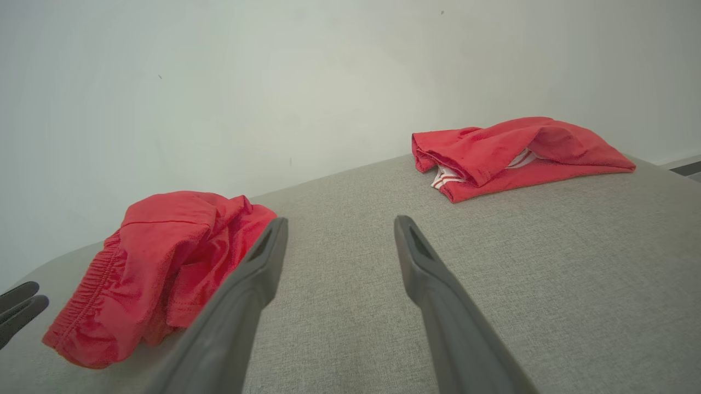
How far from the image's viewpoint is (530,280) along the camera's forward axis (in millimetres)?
195

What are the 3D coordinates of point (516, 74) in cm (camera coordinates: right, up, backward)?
(33.8, 29.4, -54.5)

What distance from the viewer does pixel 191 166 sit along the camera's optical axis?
2.020 feet

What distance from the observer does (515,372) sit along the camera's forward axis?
0.055m

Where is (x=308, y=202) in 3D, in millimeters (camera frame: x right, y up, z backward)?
(-62, 22, -379)

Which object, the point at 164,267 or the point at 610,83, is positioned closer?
the point at 164,267

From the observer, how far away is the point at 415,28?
0.504m

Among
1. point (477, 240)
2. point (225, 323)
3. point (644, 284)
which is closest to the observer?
point (225, 323)

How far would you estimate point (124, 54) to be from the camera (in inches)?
19.97

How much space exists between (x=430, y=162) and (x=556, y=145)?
135mm

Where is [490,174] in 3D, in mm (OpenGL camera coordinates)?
(143, 44, -276)

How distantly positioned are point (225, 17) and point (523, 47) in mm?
577

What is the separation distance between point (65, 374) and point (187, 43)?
1.819ft

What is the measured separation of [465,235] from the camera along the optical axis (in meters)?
0.246

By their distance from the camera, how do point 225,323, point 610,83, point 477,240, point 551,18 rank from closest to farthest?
point 225,323
point 477,240
point 551,18
point 610,83

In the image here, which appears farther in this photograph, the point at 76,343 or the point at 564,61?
the point at 564,61

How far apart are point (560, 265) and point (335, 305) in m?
0.174

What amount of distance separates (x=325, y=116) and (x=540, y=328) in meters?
0.528

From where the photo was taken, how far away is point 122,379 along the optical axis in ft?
0.688

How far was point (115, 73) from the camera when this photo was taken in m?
0.521

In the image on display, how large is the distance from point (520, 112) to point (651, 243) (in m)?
0.484

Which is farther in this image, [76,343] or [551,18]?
[551,18]

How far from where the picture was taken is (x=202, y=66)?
1.714 feet
